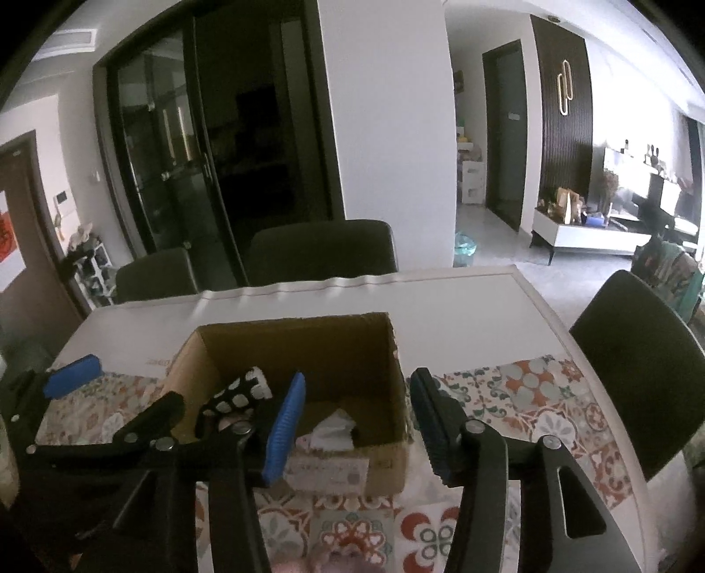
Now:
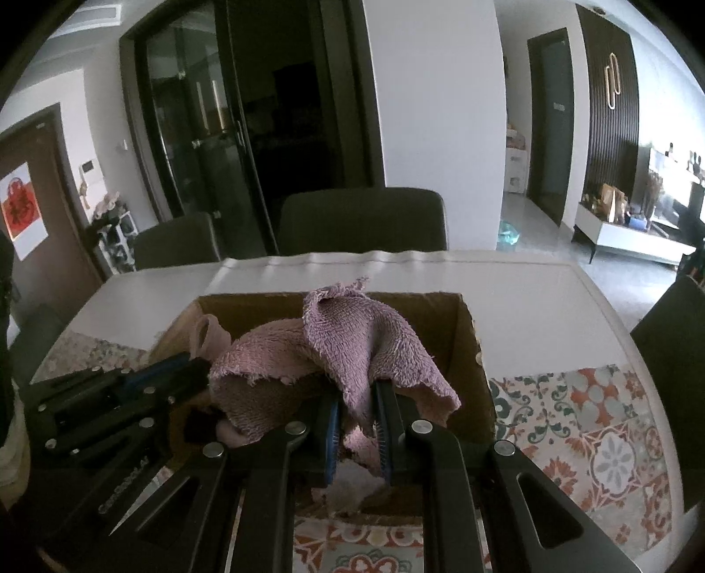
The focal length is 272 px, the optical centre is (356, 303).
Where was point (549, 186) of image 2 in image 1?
[506, 194]
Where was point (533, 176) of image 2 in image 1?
[491, 185]
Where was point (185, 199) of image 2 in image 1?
[155, 229]
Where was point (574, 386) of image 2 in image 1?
[509, 376]
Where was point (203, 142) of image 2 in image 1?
[171, 174]
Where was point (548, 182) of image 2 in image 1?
[505, 189]
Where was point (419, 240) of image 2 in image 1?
[372, 265]
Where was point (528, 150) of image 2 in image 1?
[484, 161]
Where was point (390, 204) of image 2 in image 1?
[345, 235]
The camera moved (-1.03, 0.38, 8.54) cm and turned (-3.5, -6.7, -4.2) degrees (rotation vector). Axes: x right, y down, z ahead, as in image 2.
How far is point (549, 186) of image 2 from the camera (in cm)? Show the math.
Match in image 1: (506, 194)
Lens distortion: too large to triangulate
Estimated depth ≈ 224.7 cm
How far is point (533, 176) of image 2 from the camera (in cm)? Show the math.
Match in image 1: (491, 185)
Lens distortion: too large to triangulate
Estimated depth ≈ 252.7 cm
